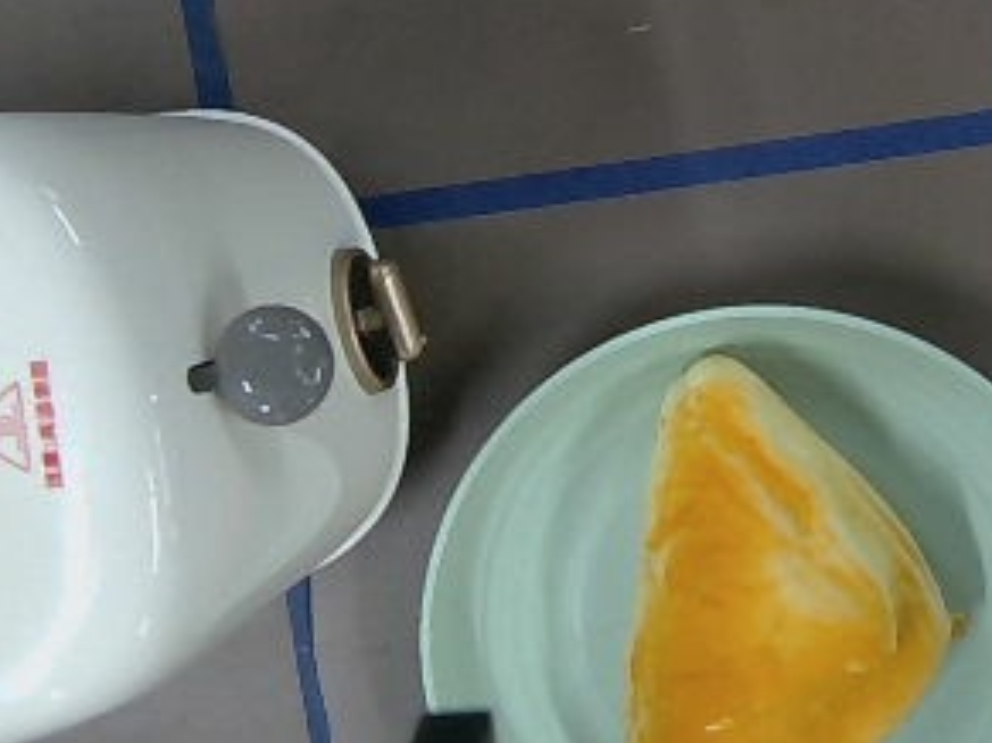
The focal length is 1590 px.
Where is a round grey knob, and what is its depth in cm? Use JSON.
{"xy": [271, 373], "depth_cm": 32.1}
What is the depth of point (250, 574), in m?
0.341
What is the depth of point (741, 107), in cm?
45.9
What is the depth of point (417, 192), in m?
0.466
